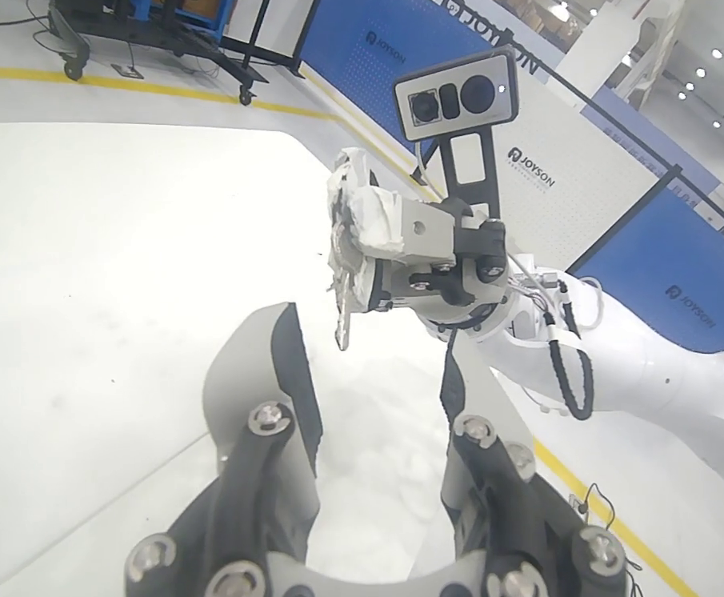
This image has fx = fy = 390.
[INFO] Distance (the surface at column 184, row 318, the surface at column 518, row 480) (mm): 346
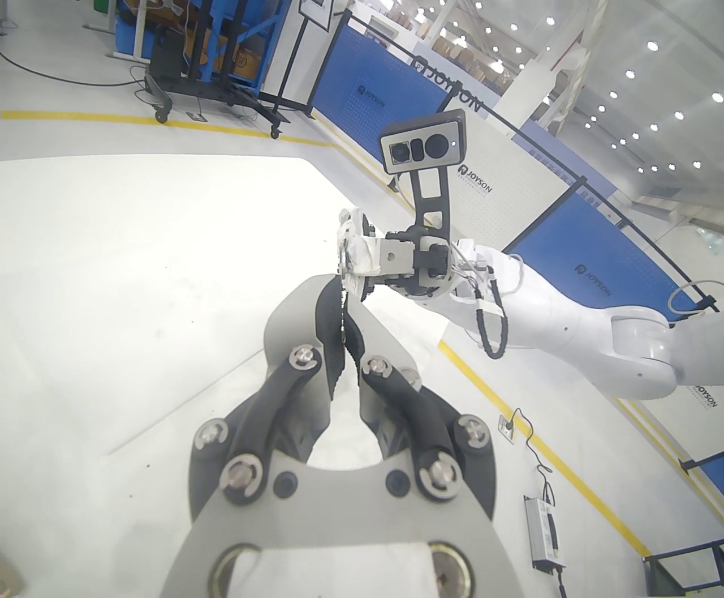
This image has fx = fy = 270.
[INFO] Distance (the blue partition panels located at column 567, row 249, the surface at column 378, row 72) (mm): 2666
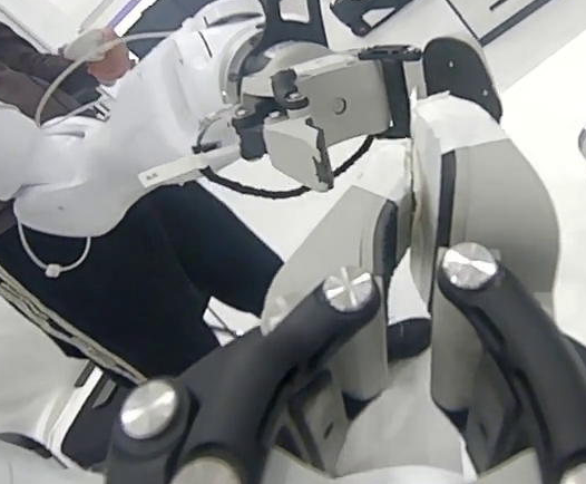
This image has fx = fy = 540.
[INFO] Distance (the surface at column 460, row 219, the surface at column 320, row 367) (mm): 36
